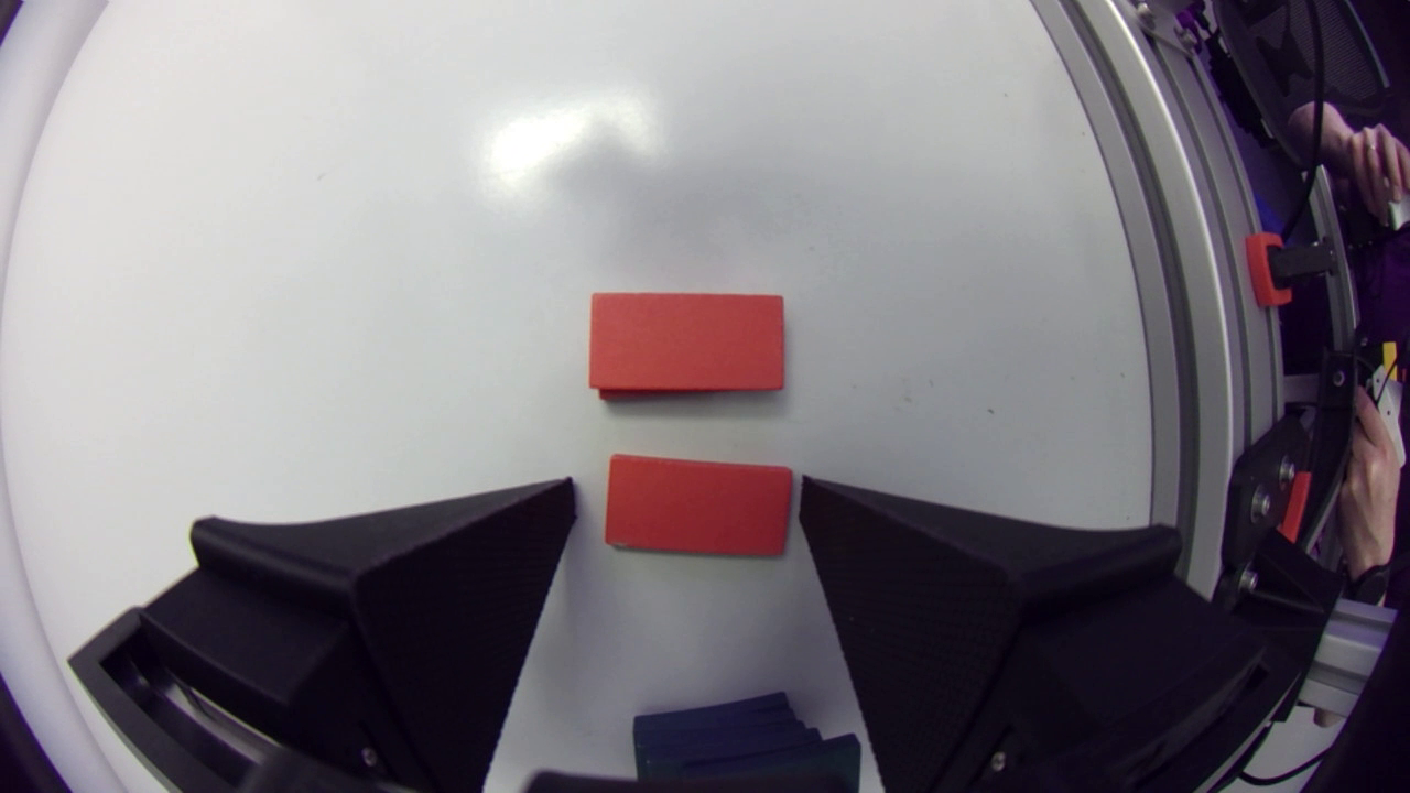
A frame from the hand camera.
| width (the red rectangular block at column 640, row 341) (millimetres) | 21 |
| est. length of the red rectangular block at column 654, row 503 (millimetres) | 42 |
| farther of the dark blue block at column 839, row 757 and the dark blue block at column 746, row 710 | dark blue block at column 746, row 710 |
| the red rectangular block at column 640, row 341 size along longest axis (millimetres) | 41 |
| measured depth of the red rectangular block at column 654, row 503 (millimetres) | 110 |
